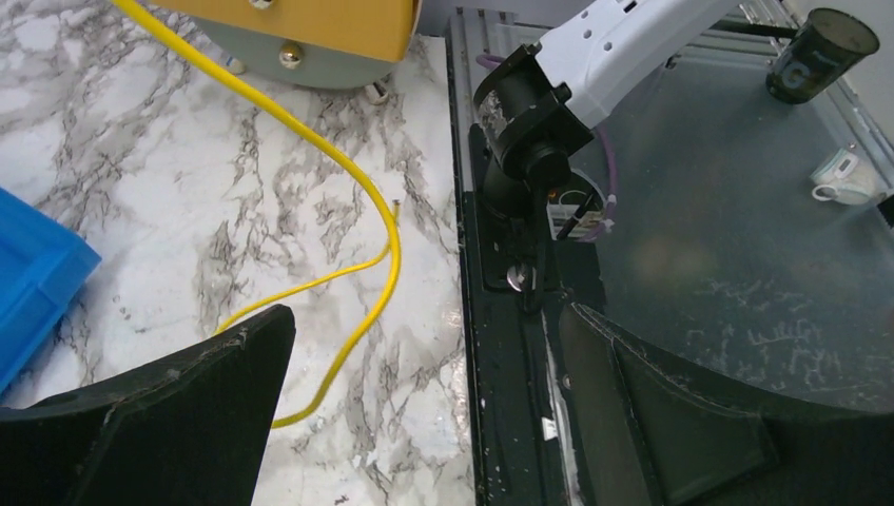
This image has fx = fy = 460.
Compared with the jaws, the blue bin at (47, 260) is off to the left.
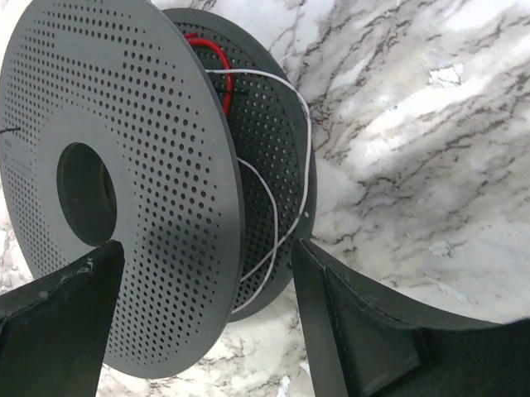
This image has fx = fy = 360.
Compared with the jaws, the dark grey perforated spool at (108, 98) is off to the left.
